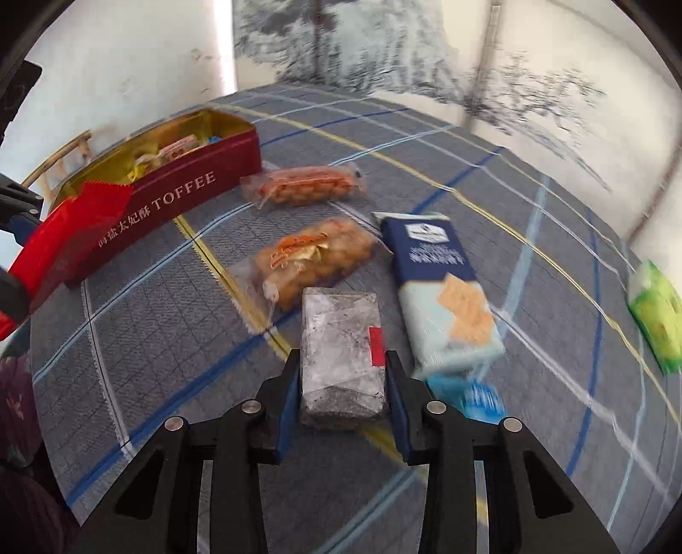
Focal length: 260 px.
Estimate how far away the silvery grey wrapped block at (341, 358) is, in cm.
10.7
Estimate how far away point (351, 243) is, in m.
0.154
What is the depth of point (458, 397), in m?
0.101
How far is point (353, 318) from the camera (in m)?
0.117
